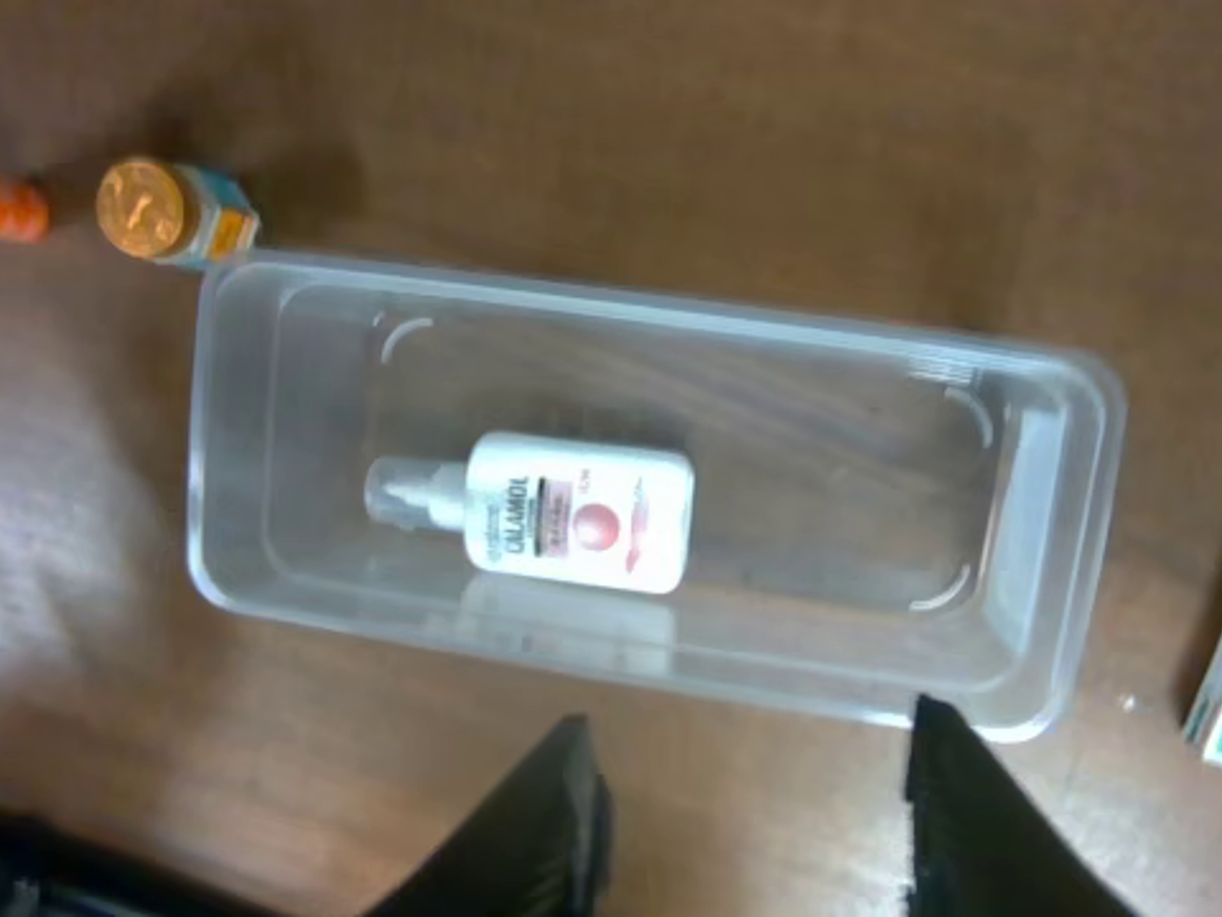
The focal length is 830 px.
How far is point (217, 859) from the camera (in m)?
0.43
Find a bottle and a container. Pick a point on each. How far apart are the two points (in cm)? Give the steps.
Bottle: pixel (558, 510), depth ≈ 35.6 cm
Container: pixel (1047, 587), depth ≈ 28.9 cm
Offset in the image plane ≈ 18.5 cm
Depth offset = 35.6 − 28.9 = 6.7 cm
Distance = √(offset in the image plane² + depth offset²) = √(18.5² + 6.7²) = 19.7 cm
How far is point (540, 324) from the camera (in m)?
0.39
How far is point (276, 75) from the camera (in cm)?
38.7
